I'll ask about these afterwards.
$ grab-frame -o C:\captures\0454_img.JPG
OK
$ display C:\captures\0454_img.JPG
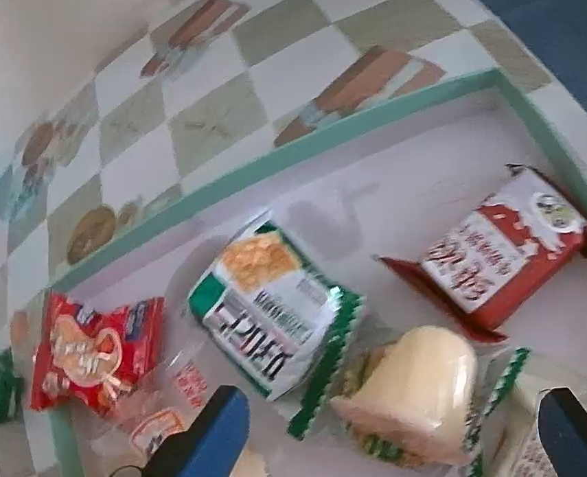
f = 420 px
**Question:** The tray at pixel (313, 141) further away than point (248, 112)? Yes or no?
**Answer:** no

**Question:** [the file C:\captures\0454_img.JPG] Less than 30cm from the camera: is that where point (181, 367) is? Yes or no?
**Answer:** yes

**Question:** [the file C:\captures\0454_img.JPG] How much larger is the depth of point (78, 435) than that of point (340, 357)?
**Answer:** Estimated 4.7cm.

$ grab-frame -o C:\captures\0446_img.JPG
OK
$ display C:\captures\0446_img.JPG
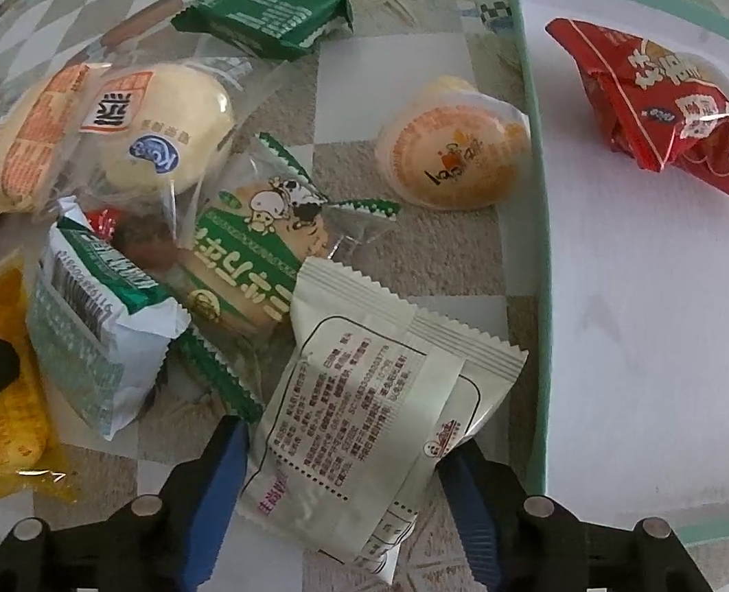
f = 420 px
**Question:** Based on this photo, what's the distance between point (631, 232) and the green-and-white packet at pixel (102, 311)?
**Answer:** They're about 17.7cm apart.

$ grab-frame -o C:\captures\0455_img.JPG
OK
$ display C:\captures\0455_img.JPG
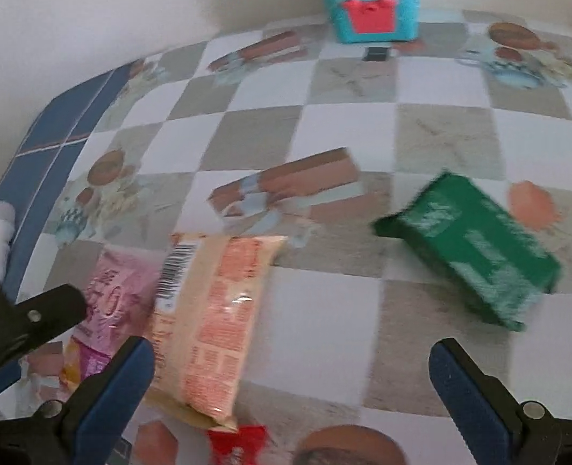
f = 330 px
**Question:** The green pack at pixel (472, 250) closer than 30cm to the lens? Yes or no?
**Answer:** yes

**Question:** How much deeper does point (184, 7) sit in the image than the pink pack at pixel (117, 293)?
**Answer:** By about 15.5cm.

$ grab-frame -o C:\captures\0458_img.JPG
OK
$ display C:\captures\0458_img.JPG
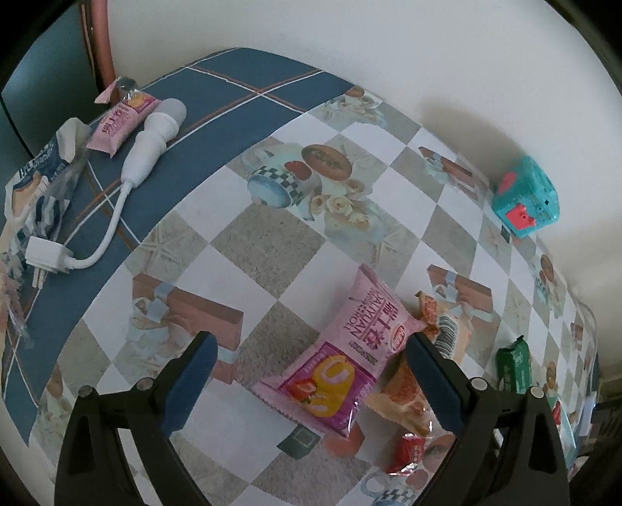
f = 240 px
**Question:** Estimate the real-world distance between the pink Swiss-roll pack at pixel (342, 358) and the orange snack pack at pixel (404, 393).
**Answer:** Straight line: 4.8cm.

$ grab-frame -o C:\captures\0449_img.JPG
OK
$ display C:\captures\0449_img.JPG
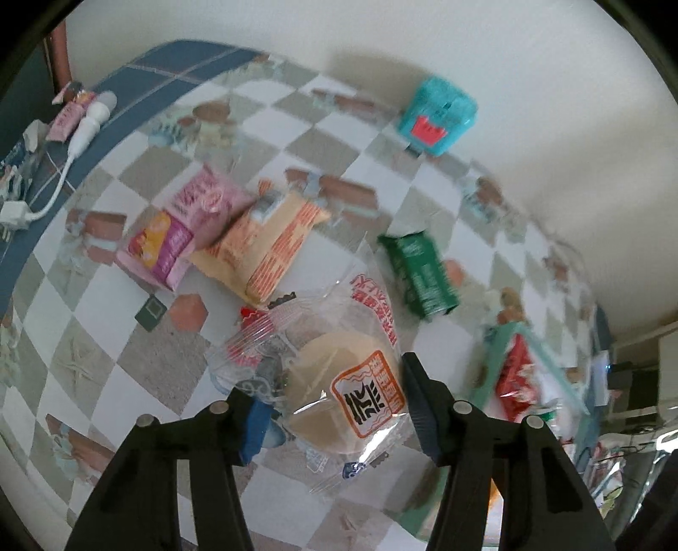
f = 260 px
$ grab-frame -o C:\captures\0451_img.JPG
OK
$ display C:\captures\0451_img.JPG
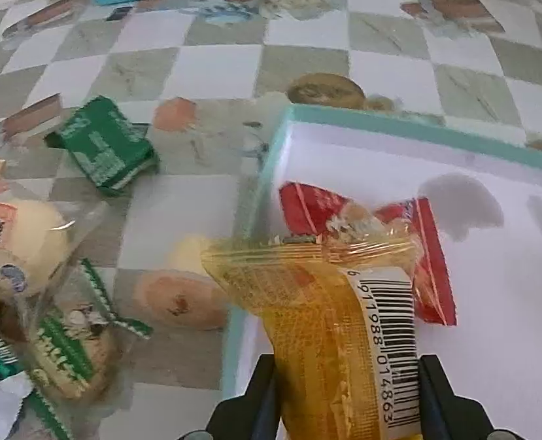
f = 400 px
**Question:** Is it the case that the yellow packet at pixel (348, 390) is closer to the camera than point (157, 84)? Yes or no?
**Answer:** yes

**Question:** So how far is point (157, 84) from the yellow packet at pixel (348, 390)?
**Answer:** 25.7cm or so.

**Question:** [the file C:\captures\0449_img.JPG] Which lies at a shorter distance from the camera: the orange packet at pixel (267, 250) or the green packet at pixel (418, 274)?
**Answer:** The orange packet, I think.

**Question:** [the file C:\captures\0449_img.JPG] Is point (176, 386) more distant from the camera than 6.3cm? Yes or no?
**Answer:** yes

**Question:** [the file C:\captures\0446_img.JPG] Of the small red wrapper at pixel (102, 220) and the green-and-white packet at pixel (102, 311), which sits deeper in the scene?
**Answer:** The small red wrapper is further.

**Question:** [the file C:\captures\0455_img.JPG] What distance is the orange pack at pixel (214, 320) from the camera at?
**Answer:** Somewhere near 13.6cm.

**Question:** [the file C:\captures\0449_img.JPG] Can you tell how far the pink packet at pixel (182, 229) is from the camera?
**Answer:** About 14.9cm from the camera.

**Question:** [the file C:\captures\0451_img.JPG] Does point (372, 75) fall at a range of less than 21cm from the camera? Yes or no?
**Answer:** no

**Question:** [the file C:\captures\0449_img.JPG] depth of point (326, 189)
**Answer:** I'd estimate 23.4cm.

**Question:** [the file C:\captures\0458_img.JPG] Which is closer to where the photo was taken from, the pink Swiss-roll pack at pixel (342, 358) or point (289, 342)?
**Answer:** The closer one is the pink Swiss-roll pack at pixel (342, 358).

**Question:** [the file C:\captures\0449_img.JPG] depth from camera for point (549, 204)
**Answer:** It's roughly 31.7cm from the lens.

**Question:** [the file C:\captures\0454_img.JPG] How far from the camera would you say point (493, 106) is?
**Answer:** Point (493, 106) sits about 19.1cm away.

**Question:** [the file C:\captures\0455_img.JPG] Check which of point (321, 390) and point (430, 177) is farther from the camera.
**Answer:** Point (430, 177) is the farther one.

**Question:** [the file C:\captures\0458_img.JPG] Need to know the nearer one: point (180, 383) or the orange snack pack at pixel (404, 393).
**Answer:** That would be point (180, 383).

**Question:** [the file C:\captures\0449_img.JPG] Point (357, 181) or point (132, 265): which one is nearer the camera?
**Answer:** Point (132, 265), it seems.

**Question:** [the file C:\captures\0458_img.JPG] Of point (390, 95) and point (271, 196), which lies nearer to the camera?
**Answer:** Should be point (271, 196).

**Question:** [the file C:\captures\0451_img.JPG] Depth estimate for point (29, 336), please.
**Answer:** The camera is 17.7cm from point (29, 336).

